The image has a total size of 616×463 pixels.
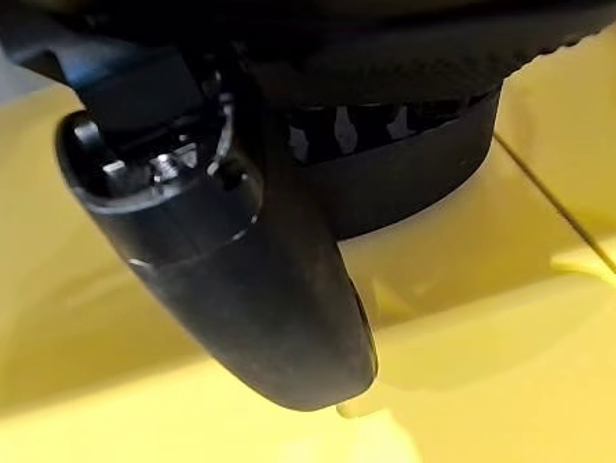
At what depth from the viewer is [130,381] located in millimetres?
159

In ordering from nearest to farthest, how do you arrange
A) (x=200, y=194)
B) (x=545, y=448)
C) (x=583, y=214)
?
1. (x=200, y=194)
2. (x=545, y=448)
3. (x=583, y=214)

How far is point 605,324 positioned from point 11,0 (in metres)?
0.156

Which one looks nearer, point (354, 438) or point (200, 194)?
point (200, 194)

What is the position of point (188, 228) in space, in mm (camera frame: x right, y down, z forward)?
(-15, 0, 52)

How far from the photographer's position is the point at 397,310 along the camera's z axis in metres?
0.144

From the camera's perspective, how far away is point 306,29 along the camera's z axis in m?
0.052

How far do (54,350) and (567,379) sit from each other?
0.649 ft

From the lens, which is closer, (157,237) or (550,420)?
(157,237)

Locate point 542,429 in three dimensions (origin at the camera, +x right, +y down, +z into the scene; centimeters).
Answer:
(6.5, 5.5, 10.8)

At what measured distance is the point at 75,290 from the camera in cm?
21.1

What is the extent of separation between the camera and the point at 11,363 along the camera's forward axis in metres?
0.186

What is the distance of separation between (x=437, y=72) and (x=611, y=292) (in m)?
0.114

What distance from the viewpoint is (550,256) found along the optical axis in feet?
0.471

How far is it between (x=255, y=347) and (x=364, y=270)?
0.101 metres

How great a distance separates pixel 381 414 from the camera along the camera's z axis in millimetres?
121

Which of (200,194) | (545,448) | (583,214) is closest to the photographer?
(200,194)

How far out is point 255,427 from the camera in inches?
5.08

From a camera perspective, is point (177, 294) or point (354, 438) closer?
point (177, 294)

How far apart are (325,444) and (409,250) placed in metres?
0.079

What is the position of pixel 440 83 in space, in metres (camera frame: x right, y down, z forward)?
(0.020, -0.022, 0.063)

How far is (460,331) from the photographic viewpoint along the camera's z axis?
5.19 inches
